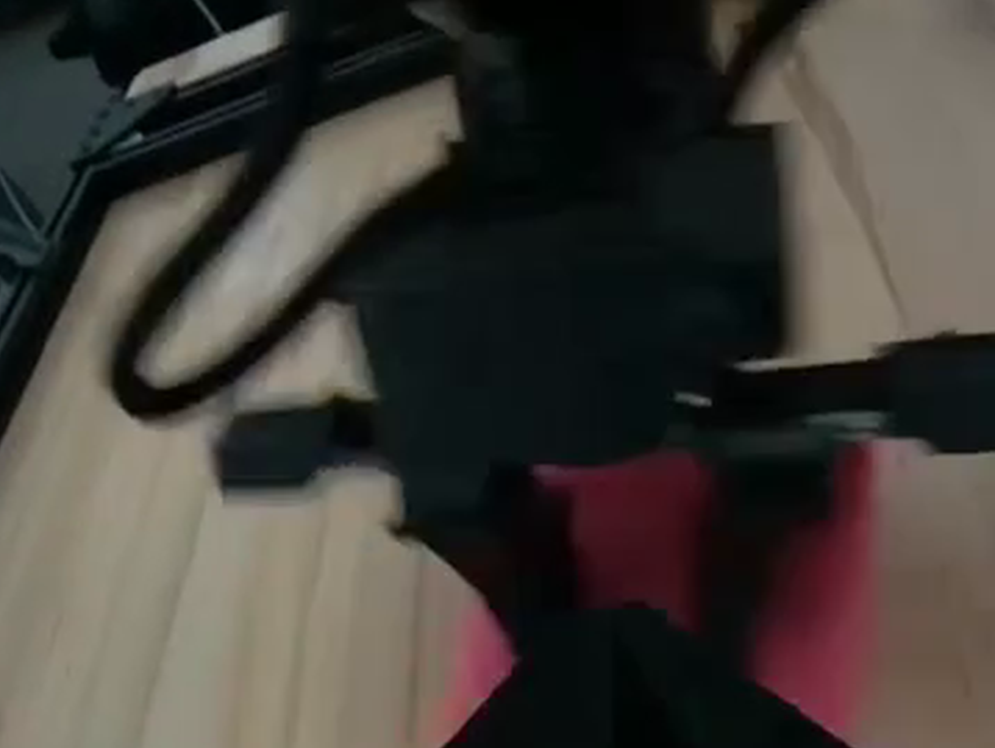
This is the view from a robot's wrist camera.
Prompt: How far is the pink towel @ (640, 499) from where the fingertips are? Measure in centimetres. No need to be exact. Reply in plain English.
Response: Approximately 16 centimetres.

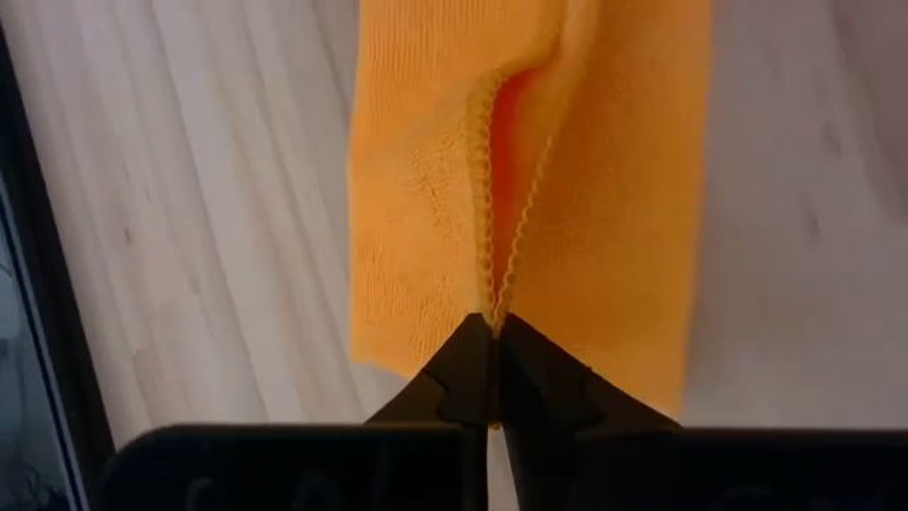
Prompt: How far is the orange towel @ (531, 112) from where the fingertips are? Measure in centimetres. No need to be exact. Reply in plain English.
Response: Approximately 7 centimetres.

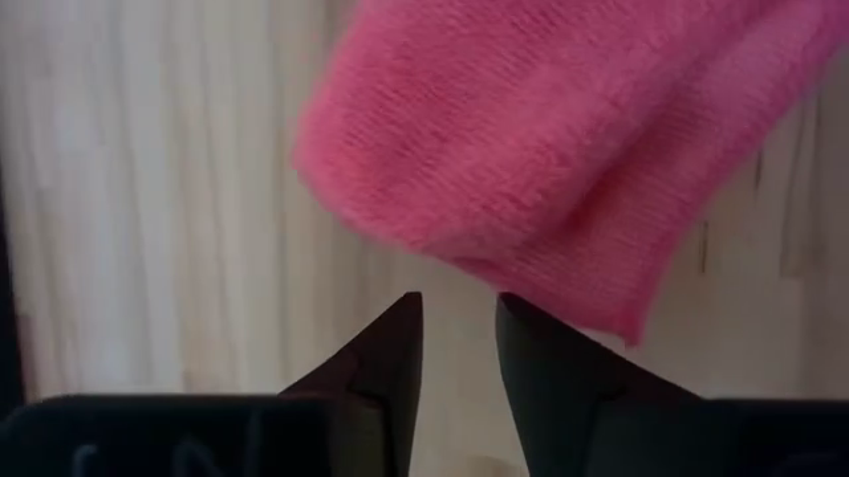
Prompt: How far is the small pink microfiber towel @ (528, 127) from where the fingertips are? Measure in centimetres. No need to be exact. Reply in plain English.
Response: Approximately 5 centimetres.

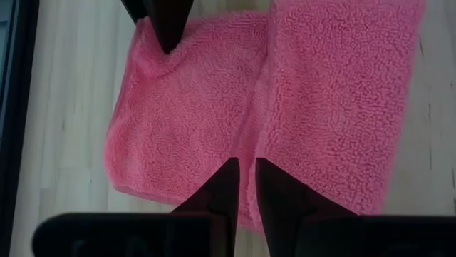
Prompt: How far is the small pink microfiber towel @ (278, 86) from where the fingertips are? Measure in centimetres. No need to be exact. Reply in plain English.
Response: Approximately 6 centimetres.

